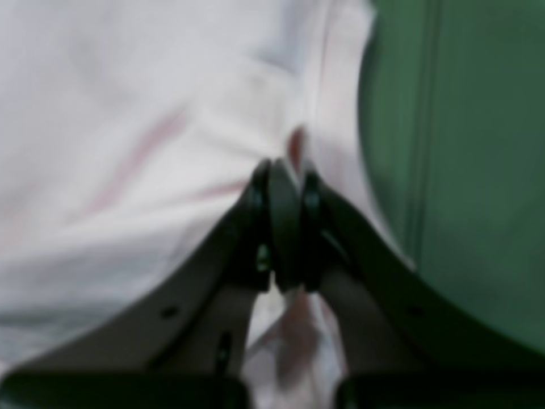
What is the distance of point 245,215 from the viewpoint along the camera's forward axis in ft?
0.295

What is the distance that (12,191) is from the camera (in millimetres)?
197

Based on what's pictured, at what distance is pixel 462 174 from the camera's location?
0.153 meters

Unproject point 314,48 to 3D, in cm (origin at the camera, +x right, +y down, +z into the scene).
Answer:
(2.3, -8.3, 16.3)

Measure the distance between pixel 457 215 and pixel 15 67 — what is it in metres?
0.267

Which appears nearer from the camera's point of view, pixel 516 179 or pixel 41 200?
pixel 516 179

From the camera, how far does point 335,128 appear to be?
15.9cm

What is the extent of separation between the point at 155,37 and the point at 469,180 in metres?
0.188

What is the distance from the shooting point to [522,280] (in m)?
0.148

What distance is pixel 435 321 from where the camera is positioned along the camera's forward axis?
0.176 feet

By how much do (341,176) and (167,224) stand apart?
0.092 meters

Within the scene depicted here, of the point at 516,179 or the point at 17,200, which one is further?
the point at 17,200

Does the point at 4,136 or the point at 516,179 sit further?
the point at 4,136

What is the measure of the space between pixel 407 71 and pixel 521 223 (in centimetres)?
9.7

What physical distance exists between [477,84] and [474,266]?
93mm

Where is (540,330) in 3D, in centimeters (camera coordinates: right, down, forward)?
(13.6, 6.4, 14.6)

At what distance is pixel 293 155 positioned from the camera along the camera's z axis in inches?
5.97

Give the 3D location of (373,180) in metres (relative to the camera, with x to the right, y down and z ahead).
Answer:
(0.053, -0.013, 0.161)

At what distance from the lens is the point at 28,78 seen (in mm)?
194

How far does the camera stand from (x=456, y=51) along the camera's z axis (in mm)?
151

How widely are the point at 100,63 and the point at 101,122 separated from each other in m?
0.033
